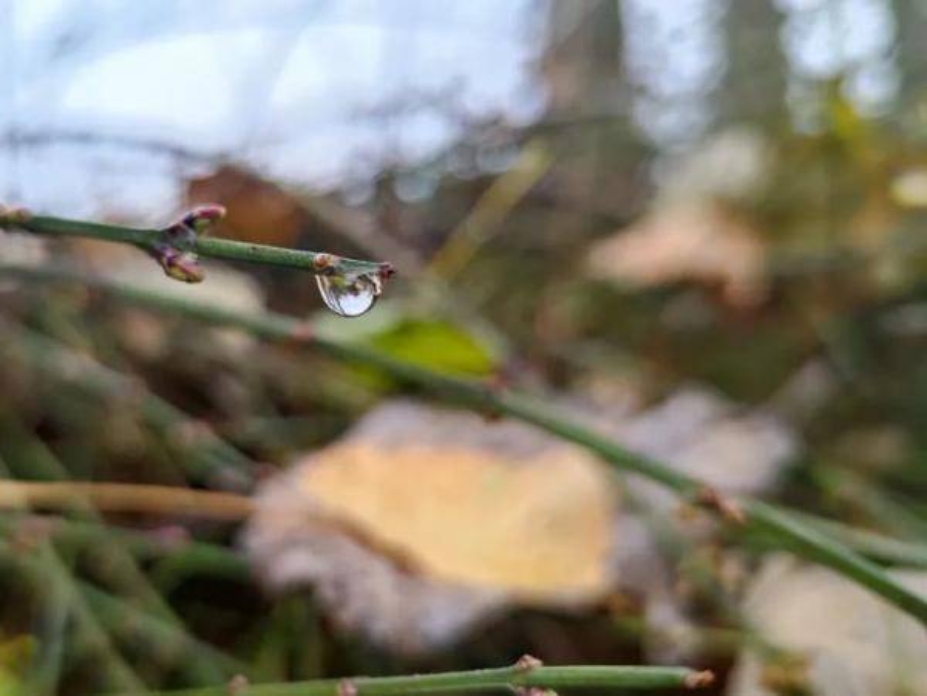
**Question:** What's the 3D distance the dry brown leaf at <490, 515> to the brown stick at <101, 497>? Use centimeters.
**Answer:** 4.2

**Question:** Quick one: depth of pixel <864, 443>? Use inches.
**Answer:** 8.0

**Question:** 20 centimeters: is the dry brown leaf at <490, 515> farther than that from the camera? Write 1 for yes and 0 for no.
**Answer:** 0

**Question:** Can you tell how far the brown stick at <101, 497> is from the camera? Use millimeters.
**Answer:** 177

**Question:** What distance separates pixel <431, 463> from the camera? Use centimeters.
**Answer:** 17.4

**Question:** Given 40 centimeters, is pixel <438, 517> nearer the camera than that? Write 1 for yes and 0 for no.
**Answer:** 1

